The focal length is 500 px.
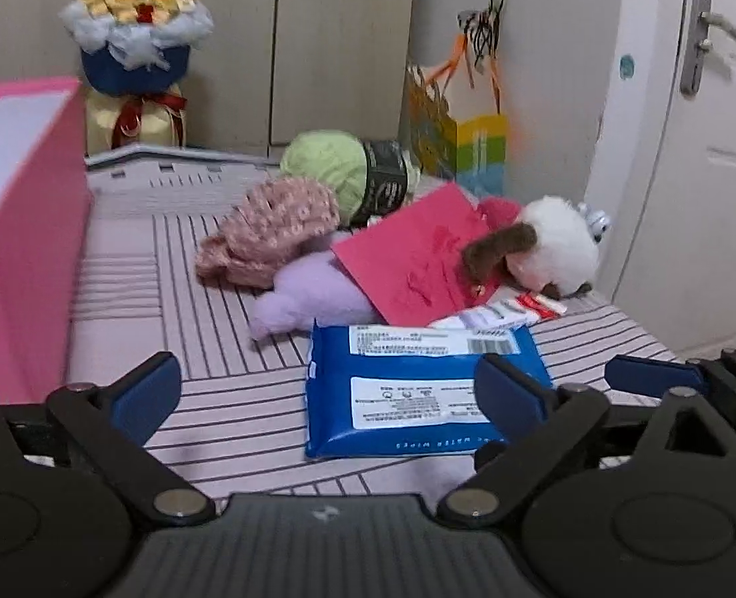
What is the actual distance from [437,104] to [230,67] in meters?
0.49

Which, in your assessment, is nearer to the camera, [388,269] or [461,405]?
[461,405]

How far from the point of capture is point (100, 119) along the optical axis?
75.3cm

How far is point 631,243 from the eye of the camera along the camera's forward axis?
794 millimetres

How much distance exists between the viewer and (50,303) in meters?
0.20

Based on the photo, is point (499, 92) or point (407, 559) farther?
point (499, 92)

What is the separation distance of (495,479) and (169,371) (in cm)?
9.5

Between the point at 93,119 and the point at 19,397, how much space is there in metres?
0.79

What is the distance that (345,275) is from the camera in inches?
11.09

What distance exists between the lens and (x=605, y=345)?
1.059 ft

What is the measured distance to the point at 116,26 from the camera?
2.025 feet

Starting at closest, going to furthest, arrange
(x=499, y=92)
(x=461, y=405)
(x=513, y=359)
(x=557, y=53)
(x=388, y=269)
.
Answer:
(x=461, y=405) < (x=513, y=359) < (x=388, y=269) < (x=557, y=53) < (x=499, y=92)

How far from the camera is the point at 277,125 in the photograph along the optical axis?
3.626 ft

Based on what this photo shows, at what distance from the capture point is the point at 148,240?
350 mm

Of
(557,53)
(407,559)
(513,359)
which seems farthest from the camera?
(557,53)

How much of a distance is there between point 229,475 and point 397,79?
116.6 centimetres

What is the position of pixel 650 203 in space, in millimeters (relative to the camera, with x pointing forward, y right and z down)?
(759, 498, -151)

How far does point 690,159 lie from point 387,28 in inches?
30.06

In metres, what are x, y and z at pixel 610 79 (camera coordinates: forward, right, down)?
(0.619, 0.366, -0.310)

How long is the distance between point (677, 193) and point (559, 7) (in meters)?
0.39

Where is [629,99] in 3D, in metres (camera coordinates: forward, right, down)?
(0.644, 0.409, -0.290)

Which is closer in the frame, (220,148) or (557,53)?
(557,53)

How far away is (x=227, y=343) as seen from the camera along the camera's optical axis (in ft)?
0.89
